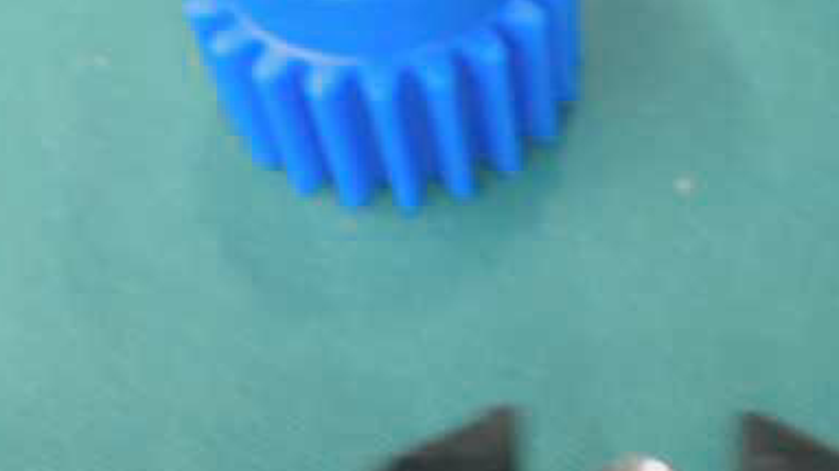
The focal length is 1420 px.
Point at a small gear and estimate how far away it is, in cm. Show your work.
Pixel: (382, 3)
Opposite edges: (196, 33), (579, 33)
Span in the image = 579 - 196 = 383 px
Real span ≈ 6.2 cm
Distance from the camera = focal length · real span / span in the image = 1420 · 6.2 / 383 = 23.0 cm
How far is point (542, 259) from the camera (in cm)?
23.9
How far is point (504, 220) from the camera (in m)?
0.24
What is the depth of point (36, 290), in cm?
23.8
